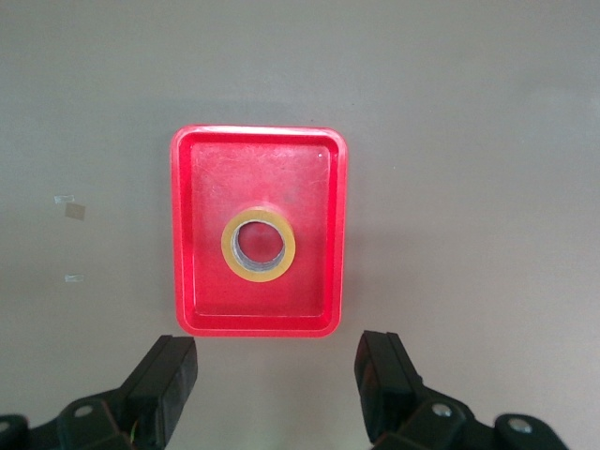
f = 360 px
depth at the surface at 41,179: 567 mm.
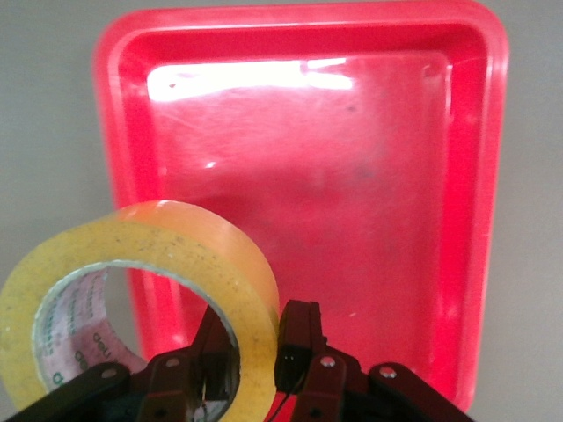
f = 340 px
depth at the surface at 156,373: 96 mm.
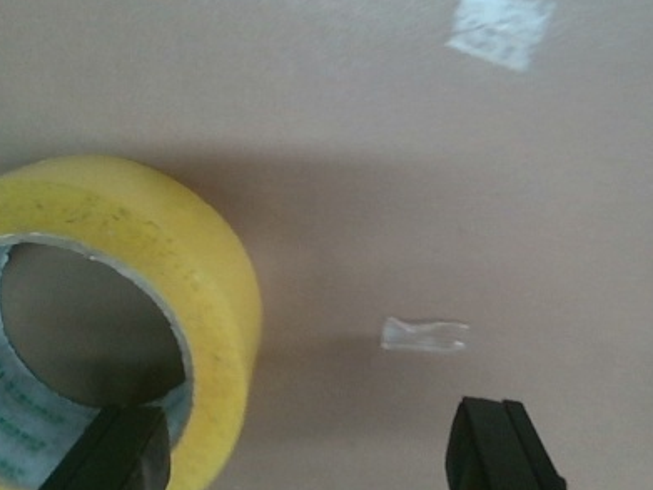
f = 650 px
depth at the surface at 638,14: 205 mm.
